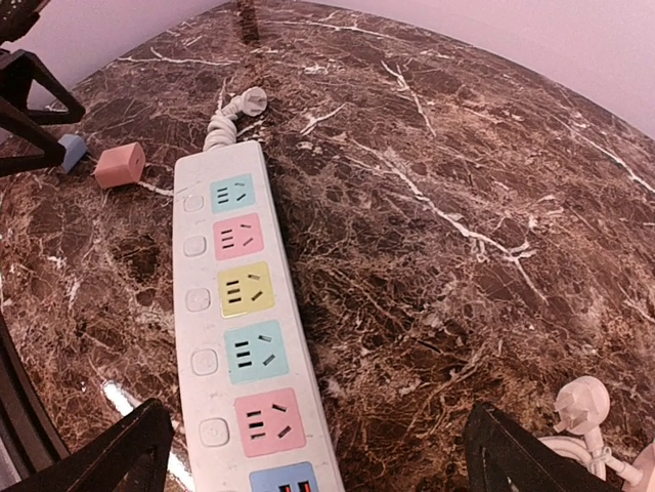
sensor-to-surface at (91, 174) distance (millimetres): 335
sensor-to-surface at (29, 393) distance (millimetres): 200
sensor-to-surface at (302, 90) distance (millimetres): 391
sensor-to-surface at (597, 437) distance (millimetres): 149
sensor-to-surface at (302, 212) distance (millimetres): 286
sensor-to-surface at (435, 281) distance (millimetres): 245
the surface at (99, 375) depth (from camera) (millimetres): 212
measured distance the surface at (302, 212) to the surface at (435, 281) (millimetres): 119
